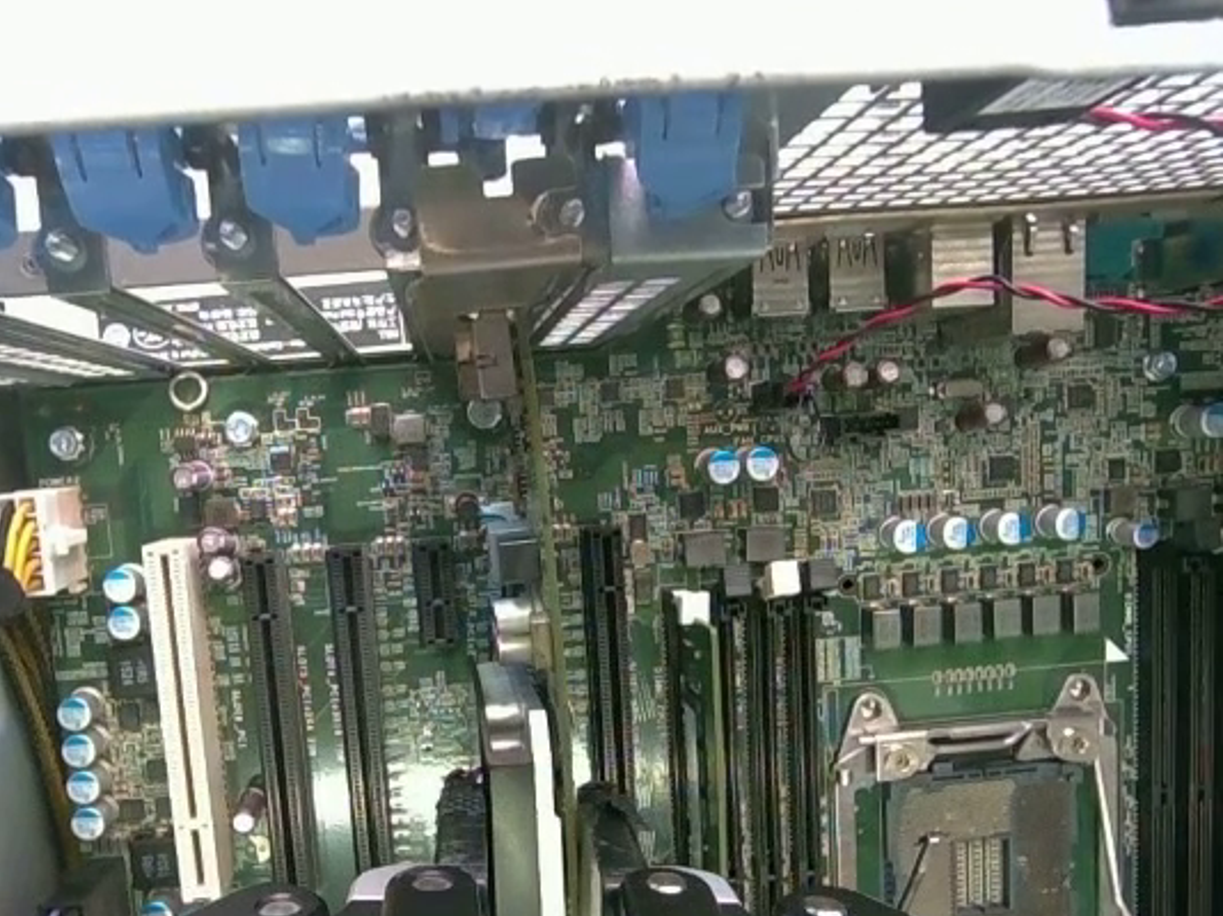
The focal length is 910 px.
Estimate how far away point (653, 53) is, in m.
0.069
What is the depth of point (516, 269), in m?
0.110
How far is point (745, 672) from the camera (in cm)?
22.8
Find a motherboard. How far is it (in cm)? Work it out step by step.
Location: (827, 617)
Endpoints: (87, 551), (1141, 638)
Apparent size = sqrt((1141 - 87)^2 + (638 - 551)^2) = 1058 px
Actual size: about 26.9 cm
Depth = focal length * actual size / apparent size = 910 * 26.9 / 1058 = 23.1 cm
